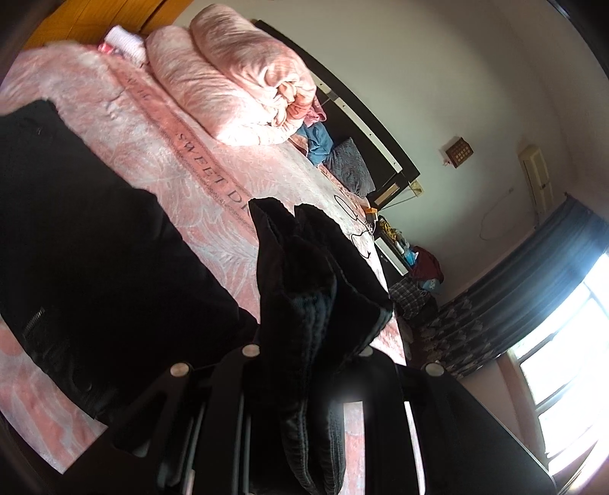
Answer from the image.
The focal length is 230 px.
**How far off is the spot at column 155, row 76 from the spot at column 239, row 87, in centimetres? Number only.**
33.4

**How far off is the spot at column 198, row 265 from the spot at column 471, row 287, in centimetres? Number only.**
291.7

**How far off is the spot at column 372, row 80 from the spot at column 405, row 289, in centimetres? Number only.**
194.2

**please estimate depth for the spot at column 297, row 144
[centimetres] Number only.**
137.0

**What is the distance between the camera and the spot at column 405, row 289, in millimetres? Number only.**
2138

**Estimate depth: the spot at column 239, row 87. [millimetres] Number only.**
589

